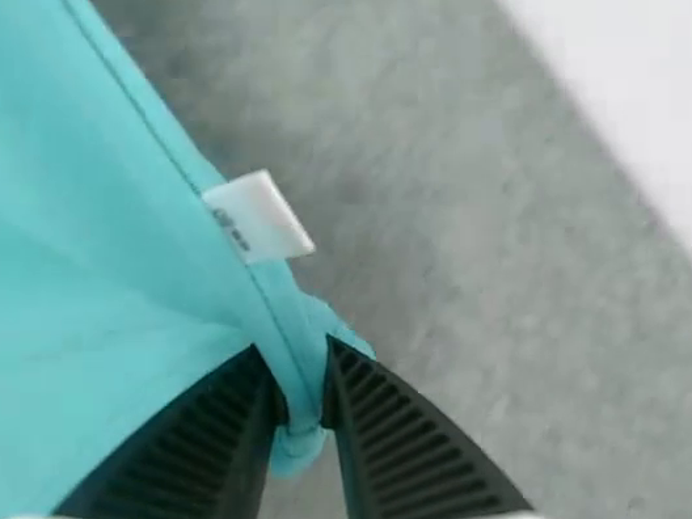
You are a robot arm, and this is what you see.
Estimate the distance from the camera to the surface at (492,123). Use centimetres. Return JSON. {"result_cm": 33.0}
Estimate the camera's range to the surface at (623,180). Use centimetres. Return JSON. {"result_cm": 38.6}
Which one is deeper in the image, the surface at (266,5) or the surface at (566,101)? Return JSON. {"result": "surface at (566,101)"}
